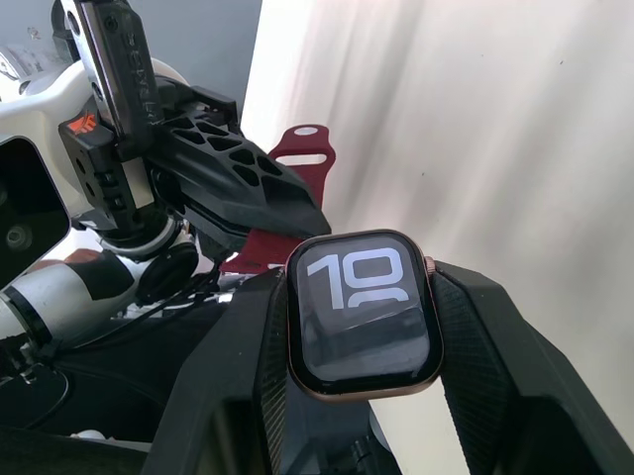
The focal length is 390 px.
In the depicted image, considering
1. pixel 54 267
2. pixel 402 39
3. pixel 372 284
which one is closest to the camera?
pixel 372 284

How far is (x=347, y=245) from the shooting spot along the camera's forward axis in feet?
0.33

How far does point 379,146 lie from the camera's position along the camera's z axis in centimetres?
22.5

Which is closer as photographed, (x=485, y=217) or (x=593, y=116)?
(x=593, y=116)

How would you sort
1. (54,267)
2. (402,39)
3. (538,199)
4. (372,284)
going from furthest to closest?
(54,267) → (402,39) → (538,199) → (372,284)

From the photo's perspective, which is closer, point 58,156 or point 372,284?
point 372,284

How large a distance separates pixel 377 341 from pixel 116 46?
0.11 metres

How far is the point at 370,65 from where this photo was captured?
0.25m

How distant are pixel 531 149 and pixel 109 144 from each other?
0.461ft

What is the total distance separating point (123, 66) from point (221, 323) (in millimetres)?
92

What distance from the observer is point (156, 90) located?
130 mm

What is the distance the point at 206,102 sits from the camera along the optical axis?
0.18m

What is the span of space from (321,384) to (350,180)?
0.19 metres

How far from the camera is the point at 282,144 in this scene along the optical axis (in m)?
0.17

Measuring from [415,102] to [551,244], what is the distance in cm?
10.6

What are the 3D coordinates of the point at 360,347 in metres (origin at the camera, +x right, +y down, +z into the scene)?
(0.009, 0.025, 0.087)

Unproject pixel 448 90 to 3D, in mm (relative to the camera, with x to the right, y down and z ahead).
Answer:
(58, -65, 173)

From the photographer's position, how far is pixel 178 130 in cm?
13.1

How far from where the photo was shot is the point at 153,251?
0.975ft

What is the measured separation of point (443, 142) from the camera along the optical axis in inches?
6.83

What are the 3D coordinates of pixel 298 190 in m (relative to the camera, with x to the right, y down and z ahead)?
(-0.006, -0.013, 0.117)

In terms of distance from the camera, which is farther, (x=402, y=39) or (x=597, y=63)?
(x=402, y=39)

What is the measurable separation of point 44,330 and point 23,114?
0.21 meters
